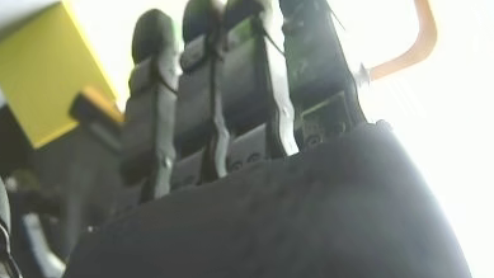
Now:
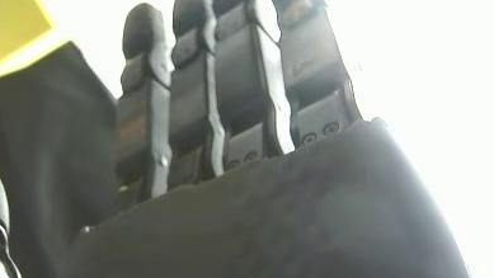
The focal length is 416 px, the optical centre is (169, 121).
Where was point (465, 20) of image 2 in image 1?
[485, 79]
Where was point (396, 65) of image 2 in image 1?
[421, 118]
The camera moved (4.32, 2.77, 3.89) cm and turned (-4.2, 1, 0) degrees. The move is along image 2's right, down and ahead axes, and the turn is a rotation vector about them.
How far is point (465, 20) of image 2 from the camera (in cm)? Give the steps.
Match in image 1: (485, 79)
Lens distortion: small
With the camera's turn undone = (485, 79) rotated by (4.2, -1, 0) degrees = (477, 49)
Disparity in y = 49 − 20 = 29 px
Pixels from centre = 49 − 121 = -72 px
Depth = (focal length × move down − pixels from centre × move ahead) ÷ disparity = (416 × 2.77 − (-72) × 3.89) ÷ 29 = (1152.32 − (-280.08)) ÷ 29 = 1432.4 ÷ 29 = 49.4 cm
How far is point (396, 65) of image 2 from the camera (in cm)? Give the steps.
Match in image 1: (421, 118)
Lens distortion: small
With the camera's turn undone = (421, 118) rotated by (4.2, -1, 0) degrees = (412, 88)
Disparity in y = 88 − 65 = 23 px
Pixels from centre = 88 − 121 = -33 px
Depth = (focal length × move down − pixels from centre × move ahead) ÷ disparity = (416 × 2.77 − (-33) × 3.89) ÷ 23 = (1152.32 − (-128.37)) ÷ 23 = 1280.69 ÷ 23 = 55.7 cm
